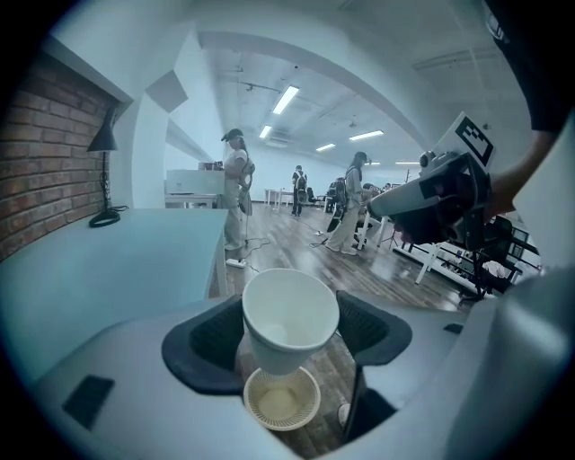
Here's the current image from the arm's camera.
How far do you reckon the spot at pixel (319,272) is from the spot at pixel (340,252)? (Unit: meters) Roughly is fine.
0.78
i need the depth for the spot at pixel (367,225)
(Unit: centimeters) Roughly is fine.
227
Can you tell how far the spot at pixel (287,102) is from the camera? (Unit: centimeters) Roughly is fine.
238
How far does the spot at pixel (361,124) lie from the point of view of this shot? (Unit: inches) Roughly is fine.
127
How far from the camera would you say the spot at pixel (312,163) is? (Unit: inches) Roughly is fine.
227
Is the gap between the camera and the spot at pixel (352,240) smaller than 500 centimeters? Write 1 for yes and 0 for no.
1
